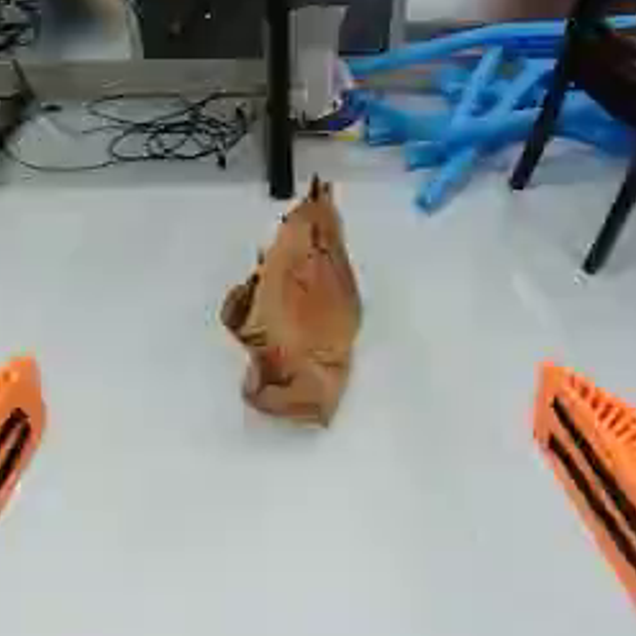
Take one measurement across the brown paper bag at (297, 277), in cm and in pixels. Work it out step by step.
True size ~ 44.8 cm
Edge pixels: (270, 414), (317, 180)
Apparent size = sqrt((317 - 270)**2 + (414 - 180)**2) = 239 px
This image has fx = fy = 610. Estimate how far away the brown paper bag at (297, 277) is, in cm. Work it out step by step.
Distance = focal length * true size / apparent size = 610 * 44.8 / 239 = 114.3 cm
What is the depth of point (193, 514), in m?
1.025
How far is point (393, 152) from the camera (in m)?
1.874
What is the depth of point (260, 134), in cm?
195.0
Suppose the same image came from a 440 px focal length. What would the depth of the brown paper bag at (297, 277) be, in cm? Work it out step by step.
Distance = focal length * true size / apparent size = 440 * 44.8 / 239 = 82.5 cm
